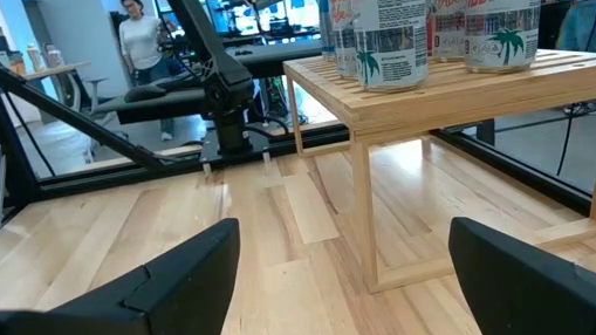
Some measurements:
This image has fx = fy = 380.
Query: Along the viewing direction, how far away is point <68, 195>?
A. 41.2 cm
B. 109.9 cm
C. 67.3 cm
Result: C
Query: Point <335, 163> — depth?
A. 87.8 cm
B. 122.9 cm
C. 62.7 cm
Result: C
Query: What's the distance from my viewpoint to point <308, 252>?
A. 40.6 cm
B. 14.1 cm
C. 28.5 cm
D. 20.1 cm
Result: A
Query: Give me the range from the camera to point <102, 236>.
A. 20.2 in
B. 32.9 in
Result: A
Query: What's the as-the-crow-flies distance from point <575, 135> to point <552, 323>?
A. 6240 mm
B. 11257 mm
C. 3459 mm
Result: C
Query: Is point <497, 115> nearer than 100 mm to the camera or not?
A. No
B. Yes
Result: A
